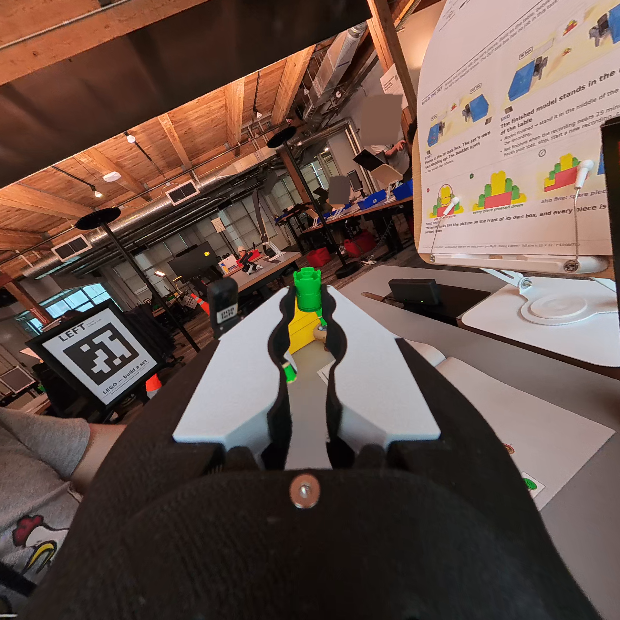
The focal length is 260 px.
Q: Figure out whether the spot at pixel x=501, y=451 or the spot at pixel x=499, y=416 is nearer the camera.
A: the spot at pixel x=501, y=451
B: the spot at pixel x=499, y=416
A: A: the spot at pixel x=501, y=451
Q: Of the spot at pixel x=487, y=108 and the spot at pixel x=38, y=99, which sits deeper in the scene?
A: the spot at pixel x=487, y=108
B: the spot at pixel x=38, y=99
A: B: the spot at pixel x=38, y=99
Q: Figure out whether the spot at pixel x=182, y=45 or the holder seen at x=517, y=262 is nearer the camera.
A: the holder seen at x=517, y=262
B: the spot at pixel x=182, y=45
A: A: the holder seen at x=517, y=262
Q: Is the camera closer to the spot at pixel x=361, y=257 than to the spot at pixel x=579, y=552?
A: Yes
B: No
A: B: No
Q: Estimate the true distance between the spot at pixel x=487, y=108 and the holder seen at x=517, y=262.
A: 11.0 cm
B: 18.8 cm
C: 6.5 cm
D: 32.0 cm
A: B: 18.8 cm
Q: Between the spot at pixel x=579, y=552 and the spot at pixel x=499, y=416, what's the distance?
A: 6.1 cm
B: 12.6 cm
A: B: 12.6 cm
